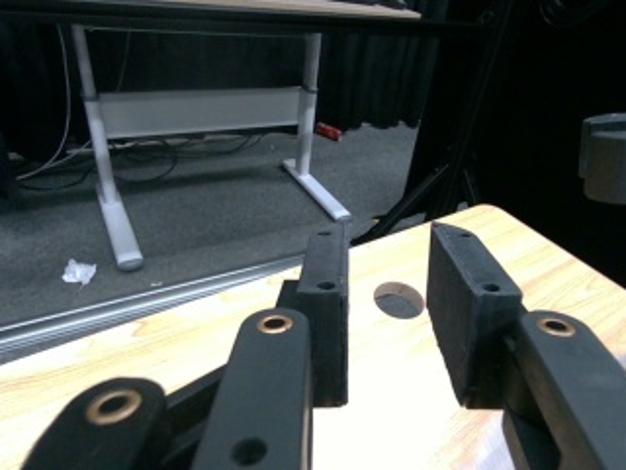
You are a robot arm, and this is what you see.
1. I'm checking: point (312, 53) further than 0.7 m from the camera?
yes
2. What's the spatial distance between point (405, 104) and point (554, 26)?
approx. 1.36 m
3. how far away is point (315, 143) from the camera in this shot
approx. 2.21 m
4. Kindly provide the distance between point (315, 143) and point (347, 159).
approx. 0.21 m
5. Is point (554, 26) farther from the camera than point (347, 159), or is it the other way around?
point (347, 159)
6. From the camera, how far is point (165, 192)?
approx. 1.64 m
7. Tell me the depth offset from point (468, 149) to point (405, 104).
approx. 1.14 m
